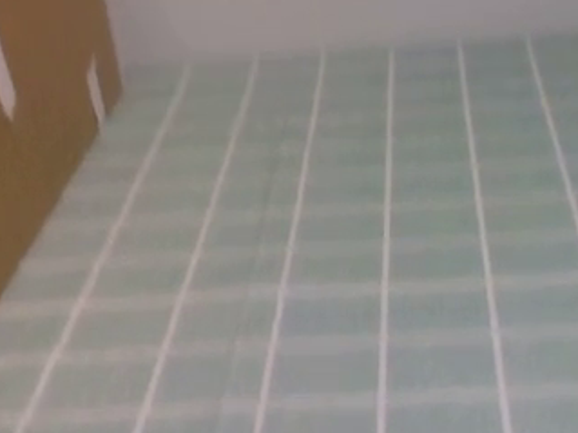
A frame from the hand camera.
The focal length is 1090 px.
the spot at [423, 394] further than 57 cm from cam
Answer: no
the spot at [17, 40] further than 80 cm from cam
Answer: no
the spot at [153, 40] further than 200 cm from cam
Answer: no
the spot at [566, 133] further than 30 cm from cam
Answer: yes
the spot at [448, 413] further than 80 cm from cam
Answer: no
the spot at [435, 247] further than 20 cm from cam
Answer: yes
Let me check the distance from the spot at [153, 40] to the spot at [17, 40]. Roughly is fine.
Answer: 24 cm
